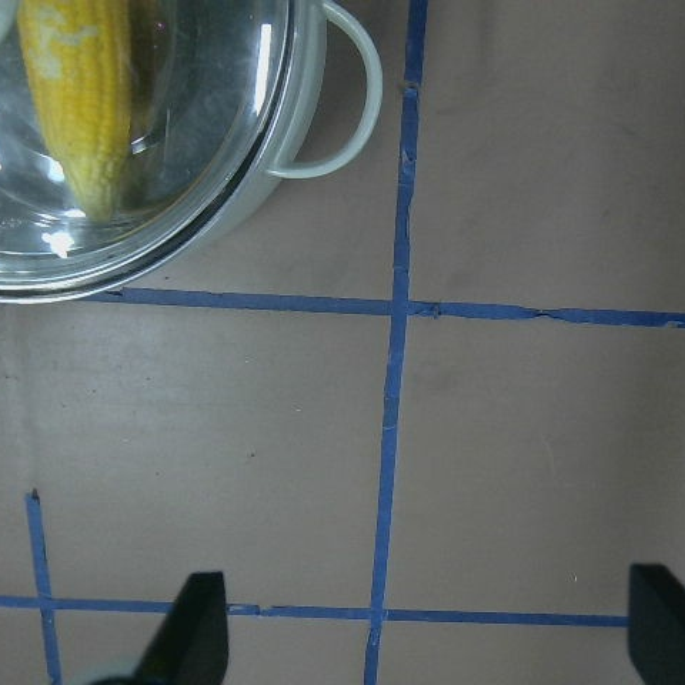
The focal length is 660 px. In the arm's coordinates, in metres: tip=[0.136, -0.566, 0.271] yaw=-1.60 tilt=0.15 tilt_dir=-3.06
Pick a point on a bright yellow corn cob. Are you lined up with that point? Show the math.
Bright yellow corn cob: pixel (74, 42)
Where the gripper would land: (385, 324)
Gap right in the picture ≈ -0.134 m
Gap up in the picture ≈ 0.152 m
Picture right, in the arm's axes = (cos(yaw), sin(yaw)) = (cos(-1.60), sin(-1.60)) = (-0.029, -1.000)
Picture up, in the arm's axes = (-sin(yaw), cos(yaw)) = (1.000, -0.029)
Move = gap right × picture right + gap up × picture up = -0.134 × (-0.029, -1.000) + 0.152 × (1.000, -0.029) = (0.156, 0.130) m
Target = tip + move = (0.136, -0.566) + (0.156, 0.130) = (0.292, -0.436) m
Distance to move = √(0.156² + 0.130²) = 0.203 m
Lined up (within 0.02 m)? 0.203 ≥ 0.02, so no
